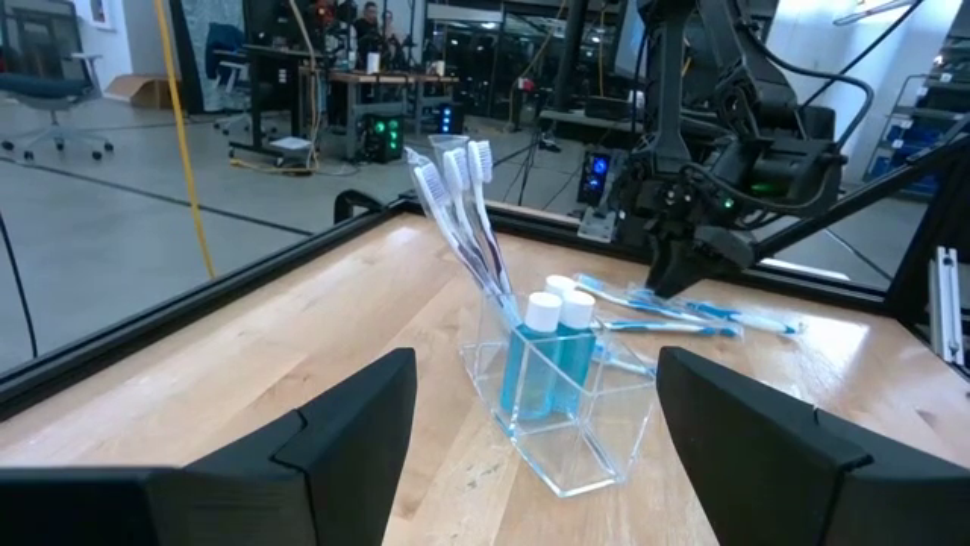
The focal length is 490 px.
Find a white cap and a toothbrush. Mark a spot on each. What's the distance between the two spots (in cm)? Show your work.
White cap: at (543, 310), depth: about 33.8 cm
Toothbrush: at (476, 169), depth: about 36.3 cm
Offset in the image plane: about 11.2 cm
Depth offset = 36.3 - 33.8 = 2.5 cm
Distance = sqrt(offset in the image plane^2 + depth offset^2) = sqrt(11.2^2 + 2.5^2) = 11.5 cm
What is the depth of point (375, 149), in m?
3.811
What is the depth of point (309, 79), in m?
3.443
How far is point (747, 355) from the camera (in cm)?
48.4
